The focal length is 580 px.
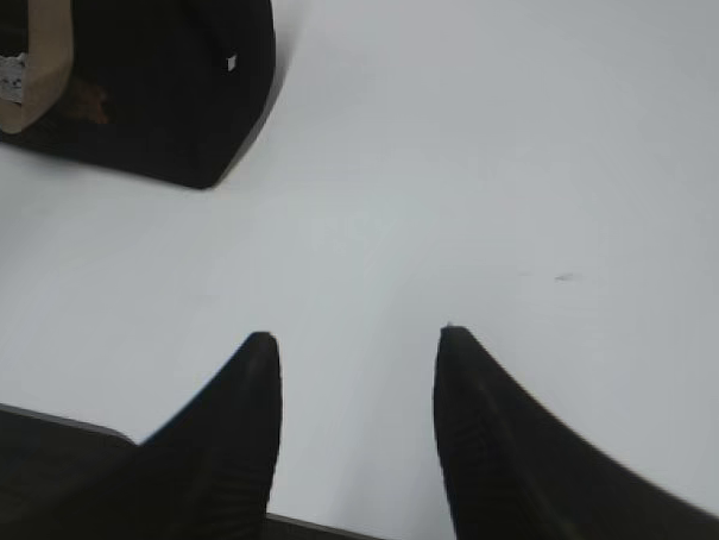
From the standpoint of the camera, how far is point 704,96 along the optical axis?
0.491 m

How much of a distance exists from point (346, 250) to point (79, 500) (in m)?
0.324

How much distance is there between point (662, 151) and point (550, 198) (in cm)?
11.0

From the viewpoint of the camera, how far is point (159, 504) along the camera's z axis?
0.065 m

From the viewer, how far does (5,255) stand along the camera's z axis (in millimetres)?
375

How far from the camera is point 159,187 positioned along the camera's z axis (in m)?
0.412

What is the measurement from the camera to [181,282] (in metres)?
0.369

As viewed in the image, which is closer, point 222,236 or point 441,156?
point 222,236

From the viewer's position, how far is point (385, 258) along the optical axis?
0.385 m

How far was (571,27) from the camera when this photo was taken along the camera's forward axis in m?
0.539

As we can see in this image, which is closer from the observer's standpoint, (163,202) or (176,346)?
(176,346)

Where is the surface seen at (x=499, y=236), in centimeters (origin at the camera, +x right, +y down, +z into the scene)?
(9.6, -2.3, 39.9)

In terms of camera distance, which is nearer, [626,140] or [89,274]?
[89,274]

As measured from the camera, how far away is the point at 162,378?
0.332 m

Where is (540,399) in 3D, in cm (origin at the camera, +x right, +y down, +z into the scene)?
(10.3, 7.3, 33.4)

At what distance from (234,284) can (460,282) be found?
144mm

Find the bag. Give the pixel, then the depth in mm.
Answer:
[162,74], 332 mm

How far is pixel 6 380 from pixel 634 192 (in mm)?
424
